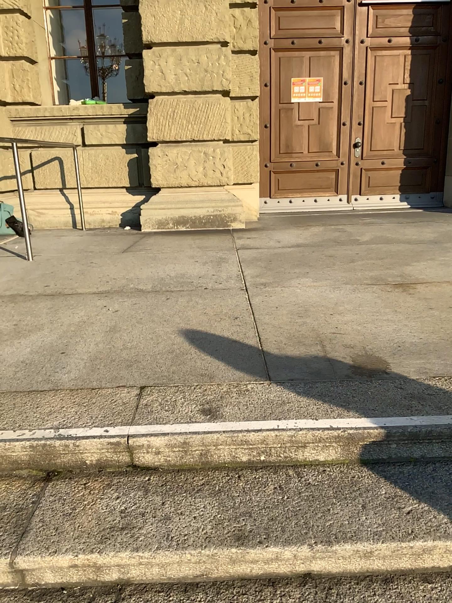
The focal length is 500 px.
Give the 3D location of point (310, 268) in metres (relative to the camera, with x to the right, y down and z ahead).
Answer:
(0.62, -0.19, 3.64)

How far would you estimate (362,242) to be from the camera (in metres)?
4.43

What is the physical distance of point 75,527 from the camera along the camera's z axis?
4.42 feet

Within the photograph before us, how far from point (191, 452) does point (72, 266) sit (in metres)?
2.70

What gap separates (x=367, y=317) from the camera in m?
2.56

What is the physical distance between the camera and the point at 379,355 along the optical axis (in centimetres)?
209

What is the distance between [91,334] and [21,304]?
2.63 feet

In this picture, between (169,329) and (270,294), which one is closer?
(169,329)

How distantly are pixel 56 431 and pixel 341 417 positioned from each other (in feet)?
2.97

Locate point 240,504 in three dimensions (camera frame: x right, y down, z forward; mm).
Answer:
(43, 594, 1420)

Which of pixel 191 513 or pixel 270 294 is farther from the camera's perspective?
pixel 270 294

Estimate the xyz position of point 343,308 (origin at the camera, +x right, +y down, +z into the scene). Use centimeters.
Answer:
(65, 7, 273)

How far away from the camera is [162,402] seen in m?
1.73

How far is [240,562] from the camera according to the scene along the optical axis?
1.28 meters

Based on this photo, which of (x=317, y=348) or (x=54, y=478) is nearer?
(x=54, y=478)

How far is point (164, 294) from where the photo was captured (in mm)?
3090

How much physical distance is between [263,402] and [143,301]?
143 centimetres

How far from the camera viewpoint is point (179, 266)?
381 cm

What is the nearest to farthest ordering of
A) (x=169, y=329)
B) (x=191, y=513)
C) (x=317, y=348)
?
(x=191, y=513) → (x=317, y=348) → (x=169, y=329)

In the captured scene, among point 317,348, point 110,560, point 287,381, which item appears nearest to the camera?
point 110,560

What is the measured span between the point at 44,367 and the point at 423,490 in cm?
148

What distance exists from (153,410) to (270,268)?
216 cm

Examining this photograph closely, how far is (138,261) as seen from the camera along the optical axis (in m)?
4.02
